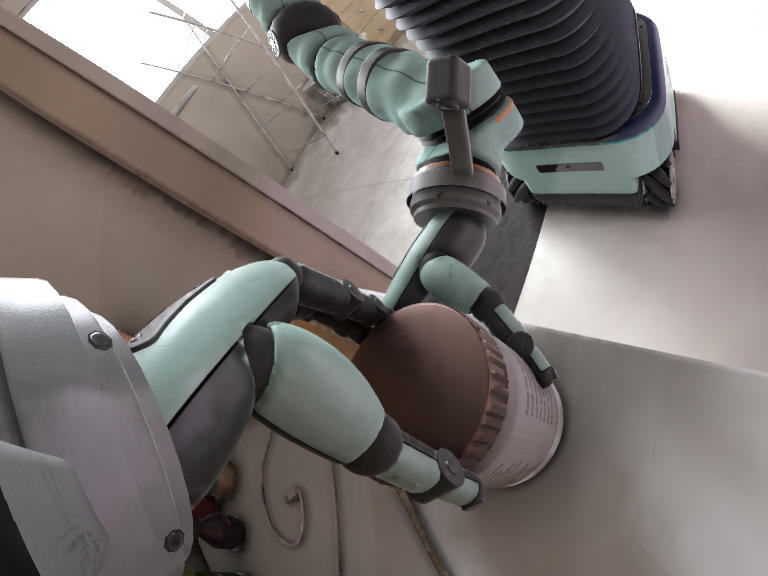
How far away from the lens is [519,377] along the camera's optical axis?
14.3 centimetres

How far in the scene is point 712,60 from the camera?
1.802 ft

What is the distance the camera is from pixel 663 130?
44.6 cm

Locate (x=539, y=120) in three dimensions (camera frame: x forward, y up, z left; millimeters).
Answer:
(517, 276, -256)

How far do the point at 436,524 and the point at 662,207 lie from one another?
73.4cm

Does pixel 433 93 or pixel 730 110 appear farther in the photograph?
pixel 730 110

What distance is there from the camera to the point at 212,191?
0.353m

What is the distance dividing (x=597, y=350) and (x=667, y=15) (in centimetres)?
134.3

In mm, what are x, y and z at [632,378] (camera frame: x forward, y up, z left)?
(163, -50, -137)

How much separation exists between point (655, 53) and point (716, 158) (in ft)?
0.875

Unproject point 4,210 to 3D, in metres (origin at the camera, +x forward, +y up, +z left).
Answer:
(0.227, 0.082, 0.403)

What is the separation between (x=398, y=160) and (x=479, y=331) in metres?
1.360

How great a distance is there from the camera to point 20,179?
0.771 feet

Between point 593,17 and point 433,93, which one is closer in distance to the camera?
point 433,93

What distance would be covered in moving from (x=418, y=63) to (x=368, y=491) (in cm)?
33.0

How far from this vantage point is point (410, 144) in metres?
1.383

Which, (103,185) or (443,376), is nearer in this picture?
(443,376)

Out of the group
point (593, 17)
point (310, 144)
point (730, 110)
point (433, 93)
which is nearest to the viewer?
point (433, 93)

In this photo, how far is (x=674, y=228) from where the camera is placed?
0.550 meters

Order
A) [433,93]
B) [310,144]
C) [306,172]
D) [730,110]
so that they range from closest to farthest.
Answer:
1. [433,93]
2. [730,110]
3. [306,172]
4. [310,144]

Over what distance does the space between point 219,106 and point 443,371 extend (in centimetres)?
244.2

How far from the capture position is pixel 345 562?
0.755 ft

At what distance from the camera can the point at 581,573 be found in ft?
0.423
